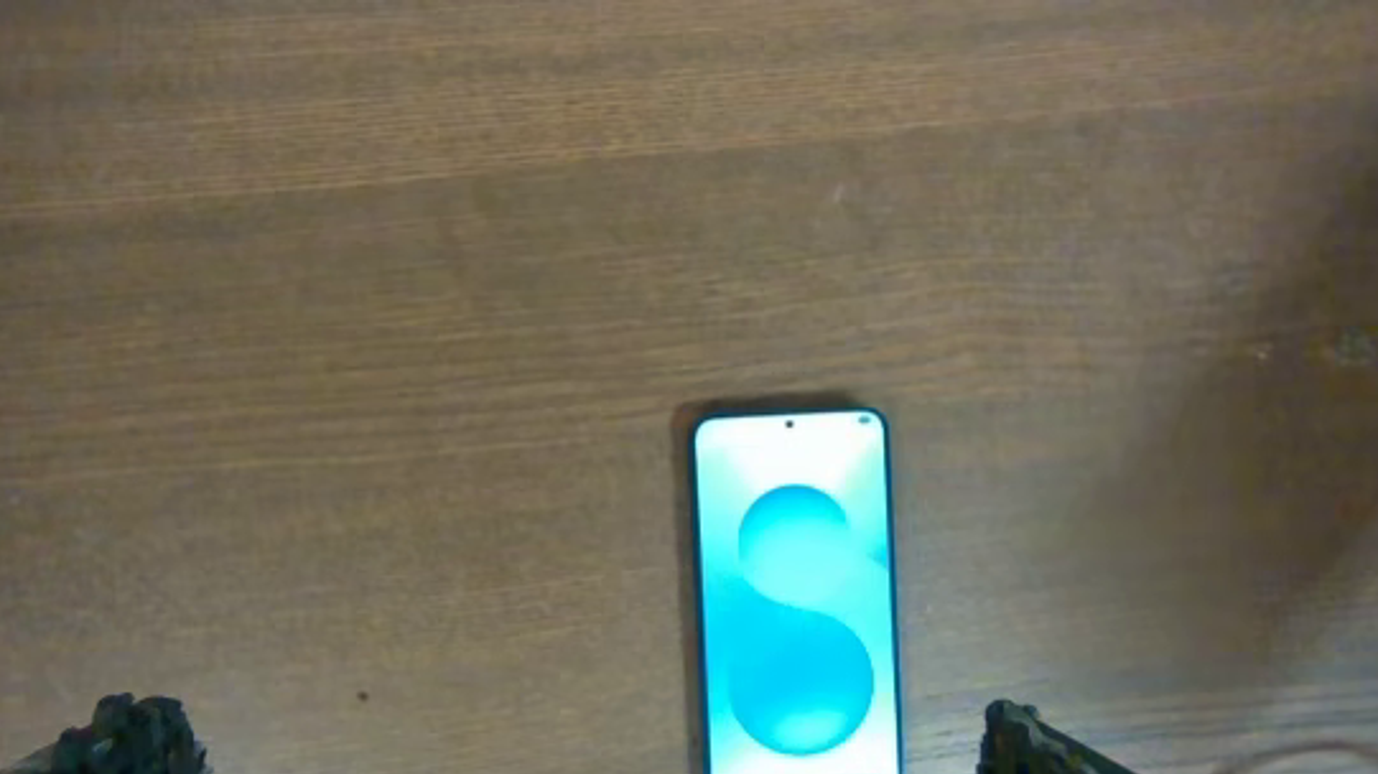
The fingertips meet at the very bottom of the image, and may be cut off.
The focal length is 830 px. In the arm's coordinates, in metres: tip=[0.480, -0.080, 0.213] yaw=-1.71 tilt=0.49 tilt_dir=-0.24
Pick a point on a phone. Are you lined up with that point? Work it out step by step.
Phone: pixel (790, 469)
Going straight down, the gripper lands at: (571, 565)
Gap right in the picture ≈ 0.082 m
Gap up in the picture ≈ 0.037 m
Picture right, in the arm's axes = (cos(yaw), sin(yaw)) = (cos(-1.71), sin(-1.71)) = (-0.139, -0.990)
Picture up, in the arm's axes = (-sin(yaw), cos(yaw)) = (0.990, -0.139)
Move = gap right × picture right + gap up × picture up = 0.082 × (-0.139, -0.990) + 0.037 × (0.990, -0.139) = (0.025, -0.086) m
New position = tip + move = (0.480, -0.080) + (0.025, -0.086) = (0.505, -0.166) m
Length of the move = √(0.025² + (-0.086)²) = 0.090 m
Lined up (within 0.02 m)? 0.090 ≥ 0.02, so no
